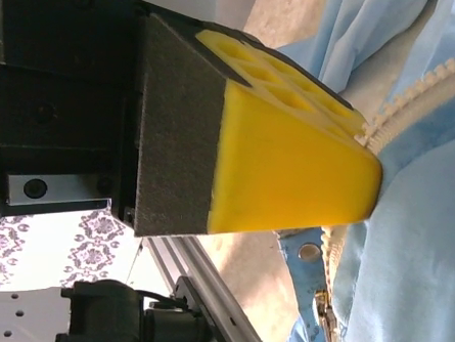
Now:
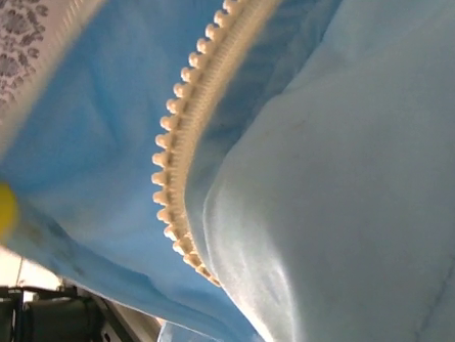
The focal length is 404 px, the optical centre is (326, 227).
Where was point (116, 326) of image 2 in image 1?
out of view
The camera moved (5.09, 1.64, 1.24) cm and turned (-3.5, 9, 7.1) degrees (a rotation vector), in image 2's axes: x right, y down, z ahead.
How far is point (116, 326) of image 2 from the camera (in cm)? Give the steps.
Match in image 1: out of view, so can't triangulate
Estimated depth ≈ 41.1 cm
